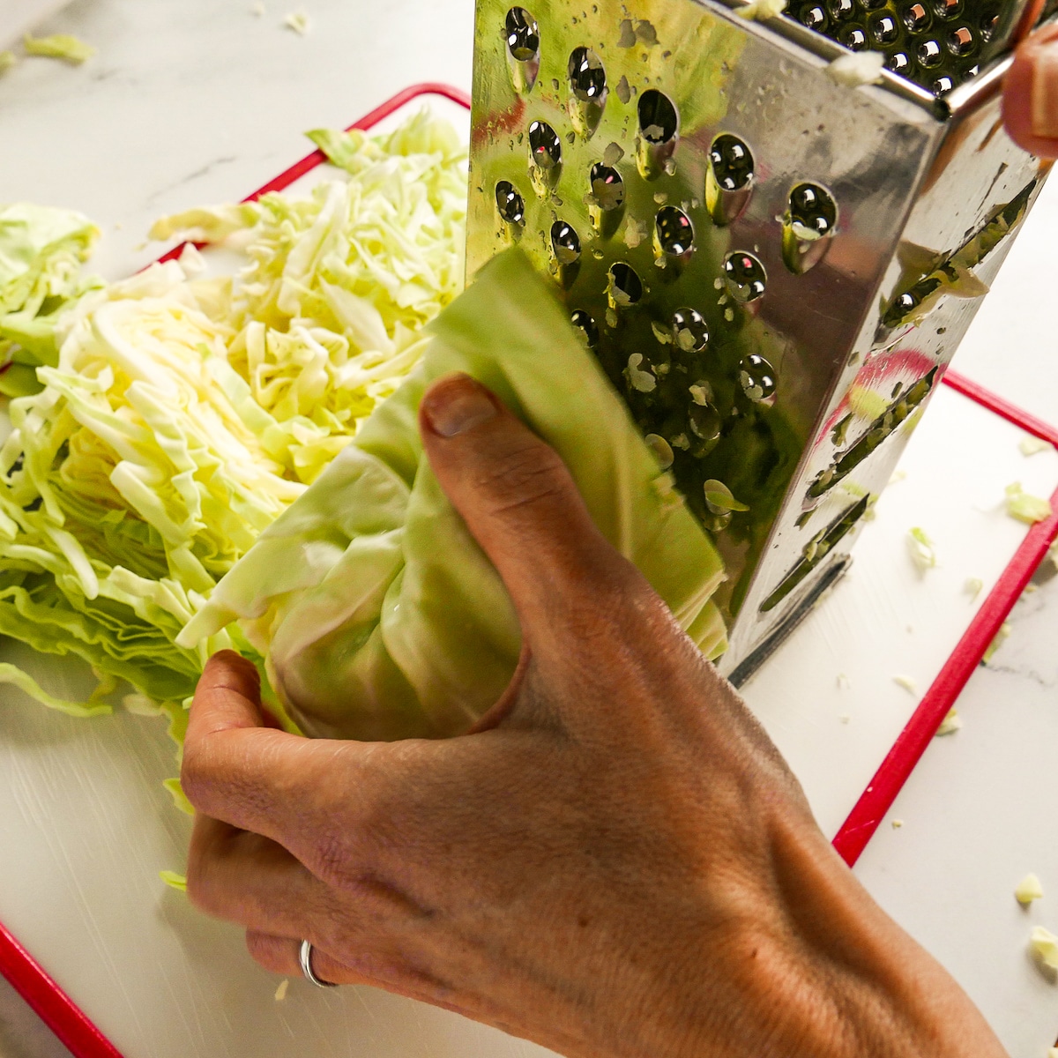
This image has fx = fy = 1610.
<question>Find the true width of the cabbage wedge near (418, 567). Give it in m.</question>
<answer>It's about 0.108 m across.</answer>
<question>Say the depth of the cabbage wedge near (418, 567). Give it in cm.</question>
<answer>The cabbage wedge near (418, 567) sits about 41.3 cm away.</answer>
